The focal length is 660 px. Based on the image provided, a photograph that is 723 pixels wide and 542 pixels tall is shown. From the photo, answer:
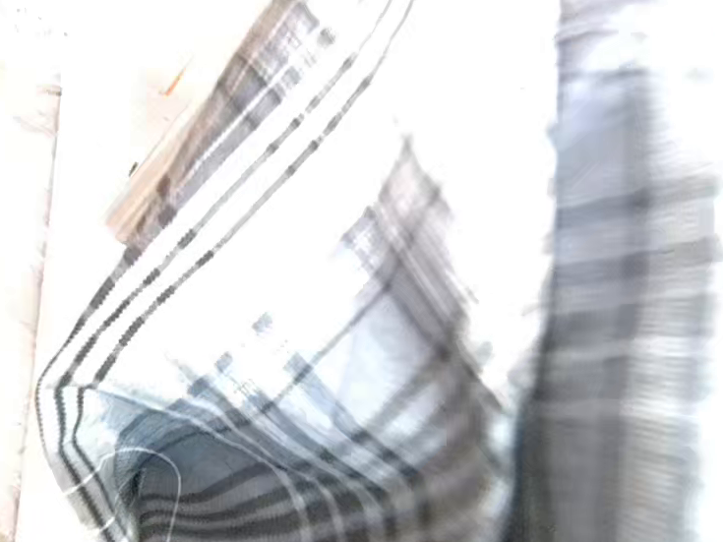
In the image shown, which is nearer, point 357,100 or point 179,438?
point 357,100

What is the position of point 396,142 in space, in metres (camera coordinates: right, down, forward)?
(0.006, -0.022, 0.132)

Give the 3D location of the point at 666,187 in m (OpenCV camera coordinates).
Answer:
(0.048, -0.011, 0.114)

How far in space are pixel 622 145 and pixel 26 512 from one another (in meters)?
0.25

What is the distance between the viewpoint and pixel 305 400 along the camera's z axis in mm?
142

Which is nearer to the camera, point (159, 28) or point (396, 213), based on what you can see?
point (396, 213)

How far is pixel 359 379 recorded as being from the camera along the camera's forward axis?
0.454ft

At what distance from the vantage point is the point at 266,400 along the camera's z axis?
0.475ft

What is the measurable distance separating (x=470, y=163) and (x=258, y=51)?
50mm

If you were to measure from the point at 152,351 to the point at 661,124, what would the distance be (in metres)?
0.11

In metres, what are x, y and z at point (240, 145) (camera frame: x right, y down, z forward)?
(-0.026, -0.023, 0.140)

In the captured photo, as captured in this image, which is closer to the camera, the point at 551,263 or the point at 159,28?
the point at 551,263

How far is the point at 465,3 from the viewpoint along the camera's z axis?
12.8 cm

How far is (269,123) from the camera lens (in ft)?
0.45

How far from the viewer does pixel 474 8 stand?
0.419 ft

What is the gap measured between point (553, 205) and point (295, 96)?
5.3 cm

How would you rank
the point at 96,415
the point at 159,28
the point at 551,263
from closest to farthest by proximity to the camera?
the point at 551,263 → the point at 96,415 → the point at 159,28

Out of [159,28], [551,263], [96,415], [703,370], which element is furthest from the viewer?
[159,28]

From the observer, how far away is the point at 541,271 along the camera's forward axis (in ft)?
0.40

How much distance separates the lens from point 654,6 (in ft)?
0.40

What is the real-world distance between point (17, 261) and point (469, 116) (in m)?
0.29

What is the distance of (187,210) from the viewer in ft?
0.47

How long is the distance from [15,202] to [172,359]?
0.857 feet
